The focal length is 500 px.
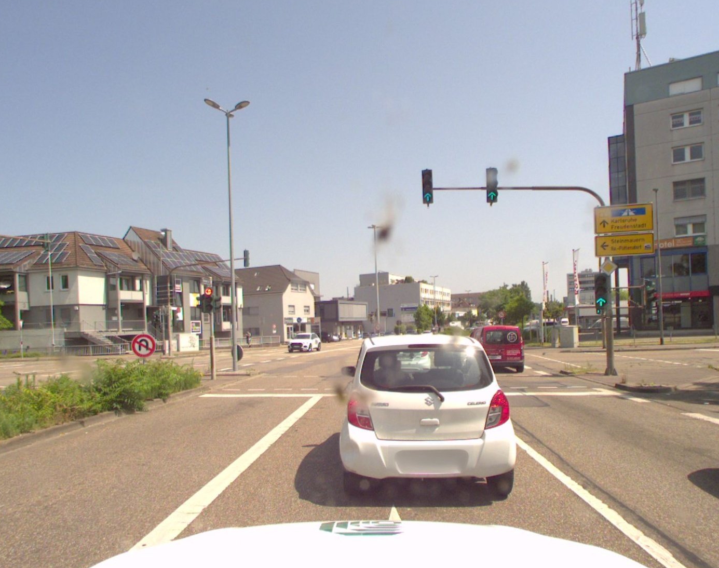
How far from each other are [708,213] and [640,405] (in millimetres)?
41108

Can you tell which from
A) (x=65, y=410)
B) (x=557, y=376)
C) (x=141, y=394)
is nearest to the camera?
(x=65, y=410)

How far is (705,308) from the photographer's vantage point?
146 feet

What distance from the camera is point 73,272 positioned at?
4449 centimetres

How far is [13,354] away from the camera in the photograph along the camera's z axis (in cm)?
4120

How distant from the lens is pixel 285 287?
76868 millimetres

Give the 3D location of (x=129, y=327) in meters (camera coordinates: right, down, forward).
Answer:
(-22.86, 4.33, 49.21)

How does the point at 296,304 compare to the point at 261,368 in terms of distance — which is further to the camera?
the point at 296,304

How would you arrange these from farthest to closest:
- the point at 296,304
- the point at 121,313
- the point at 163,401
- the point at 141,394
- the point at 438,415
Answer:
1. the point at 296,304
2. the point at 121,313
3. the point at 163,401
4. the point at 141,394
5. the point at 438,415

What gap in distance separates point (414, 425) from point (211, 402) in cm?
825

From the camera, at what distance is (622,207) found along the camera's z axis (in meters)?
16.8

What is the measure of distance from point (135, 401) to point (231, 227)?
10794 mm

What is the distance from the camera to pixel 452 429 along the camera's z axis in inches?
173

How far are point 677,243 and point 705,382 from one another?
3481 cm

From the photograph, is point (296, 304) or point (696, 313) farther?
point (296, 304)

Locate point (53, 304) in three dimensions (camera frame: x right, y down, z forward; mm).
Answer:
(-27399, 1933, 44568)

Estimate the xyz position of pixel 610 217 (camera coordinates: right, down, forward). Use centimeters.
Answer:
(818, -207, 1683)

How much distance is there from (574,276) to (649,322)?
37.6 feet

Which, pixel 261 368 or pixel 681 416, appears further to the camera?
pixel 261 368

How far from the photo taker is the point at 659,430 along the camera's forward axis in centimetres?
755

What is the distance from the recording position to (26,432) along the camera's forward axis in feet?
23.9

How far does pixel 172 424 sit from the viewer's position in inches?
334

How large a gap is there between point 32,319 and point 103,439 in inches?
1794
